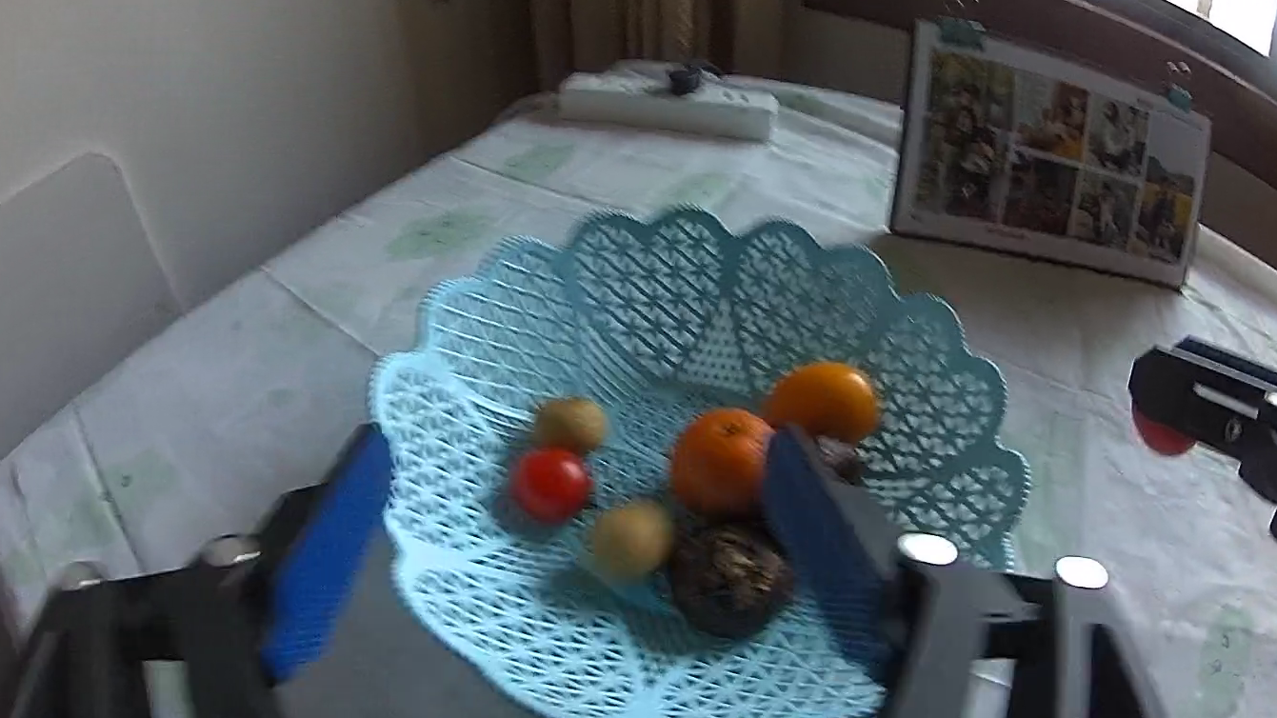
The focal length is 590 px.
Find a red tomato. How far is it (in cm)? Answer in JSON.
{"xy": [550, 483], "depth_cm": 18.8}
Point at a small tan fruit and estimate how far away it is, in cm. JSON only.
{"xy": [571, 423], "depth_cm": 20.7}
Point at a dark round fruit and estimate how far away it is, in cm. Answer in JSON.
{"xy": [730, 578], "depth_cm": 15.1}
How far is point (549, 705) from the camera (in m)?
0.103
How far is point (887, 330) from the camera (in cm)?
21.6
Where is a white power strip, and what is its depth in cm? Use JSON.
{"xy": [635, 92], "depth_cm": 48.2}
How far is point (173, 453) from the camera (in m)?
0.217
